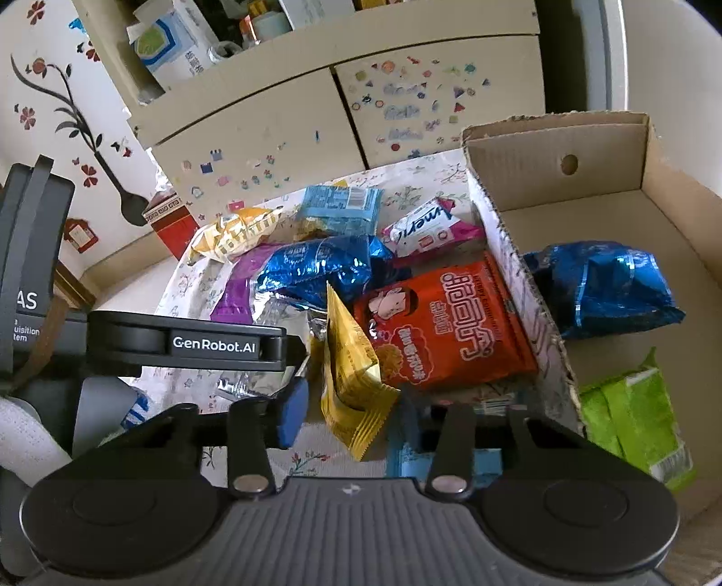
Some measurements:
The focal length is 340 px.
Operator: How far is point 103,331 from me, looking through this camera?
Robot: about 9.8 centimeters
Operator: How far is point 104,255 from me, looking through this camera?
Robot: about 103.7 centimeters
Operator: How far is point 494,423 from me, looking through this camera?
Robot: about 8.0 centimeters
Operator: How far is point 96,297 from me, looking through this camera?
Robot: about 112.0 centimeters
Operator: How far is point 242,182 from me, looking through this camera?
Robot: about 41.7 centimeters
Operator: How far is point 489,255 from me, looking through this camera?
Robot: about 21.4 centimeters
